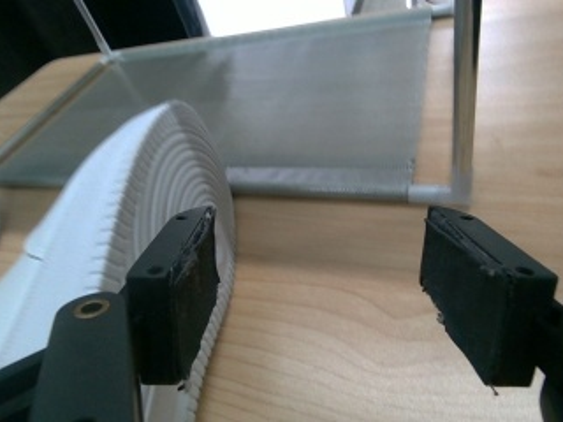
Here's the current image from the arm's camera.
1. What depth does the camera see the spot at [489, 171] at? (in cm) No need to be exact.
24 centimeters.
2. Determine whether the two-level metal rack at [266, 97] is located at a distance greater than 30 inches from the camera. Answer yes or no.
No.
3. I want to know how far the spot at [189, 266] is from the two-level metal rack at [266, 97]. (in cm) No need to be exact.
31 centimeters.
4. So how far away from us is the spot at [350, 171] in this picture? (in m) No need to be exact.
0.27 meters.
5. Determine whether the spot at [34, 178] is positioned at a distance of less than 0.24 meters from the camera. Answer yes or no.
No.
